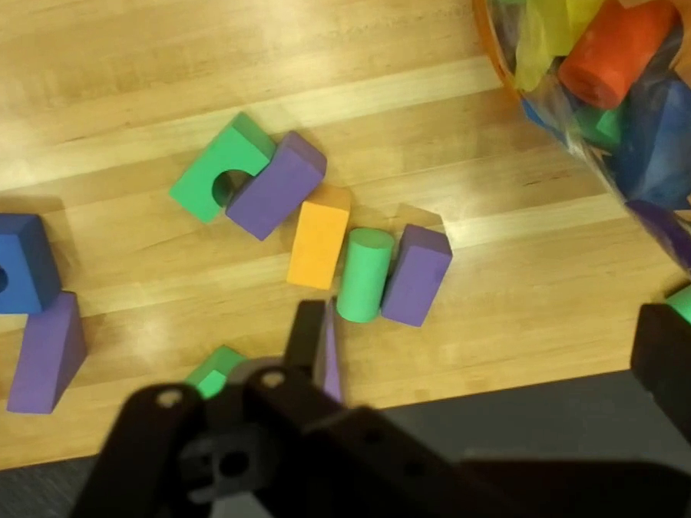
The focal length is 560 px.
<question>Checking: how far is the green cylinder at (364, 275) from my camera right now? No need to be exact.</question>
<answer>18 in</answer>
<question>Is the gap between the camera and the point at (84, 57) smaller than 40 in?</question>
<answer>yes</answer>
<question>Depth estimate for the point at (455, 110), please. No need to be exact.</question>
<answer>17 in</answer>
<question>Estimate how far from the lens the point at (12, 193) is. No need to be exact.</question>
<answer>19 in</answer>
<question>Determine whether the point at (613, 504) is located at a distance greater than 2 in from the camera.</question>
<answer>yes</answer>
